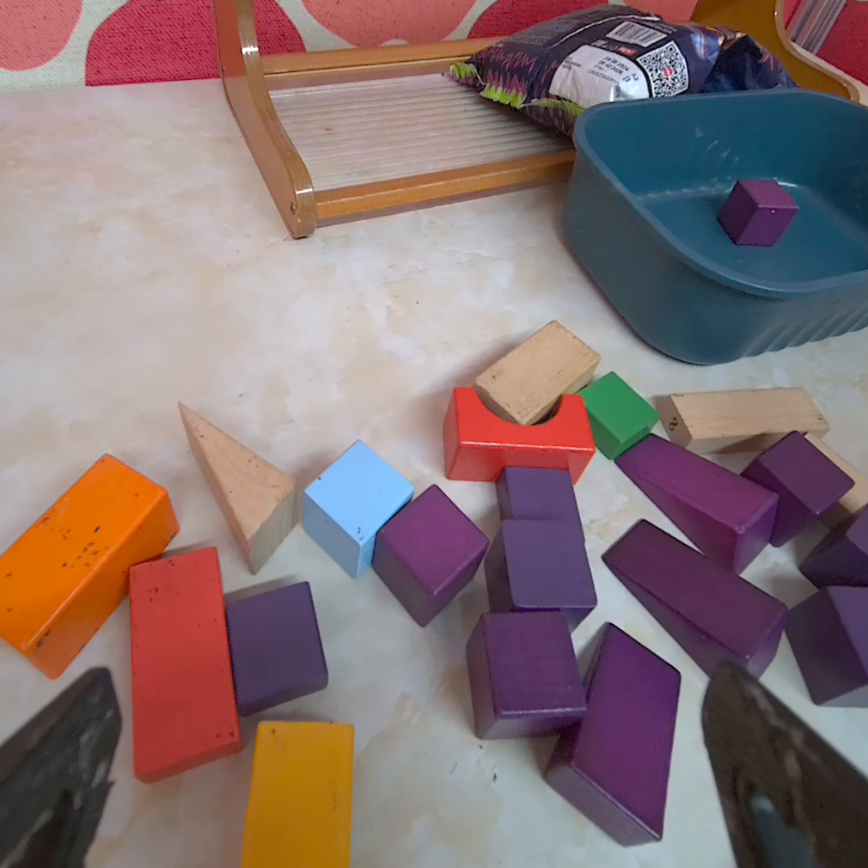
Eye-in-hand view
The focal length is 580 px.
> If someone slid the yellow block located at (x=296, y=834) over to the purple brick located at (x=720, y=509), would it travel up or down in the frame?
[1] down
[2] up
2
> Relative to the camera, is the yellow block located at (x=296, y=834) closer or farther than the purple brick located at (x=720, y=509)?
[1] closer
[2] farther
1
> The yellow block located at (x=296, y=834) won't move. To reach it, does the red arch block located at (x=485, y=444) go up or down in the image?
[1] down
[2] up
1
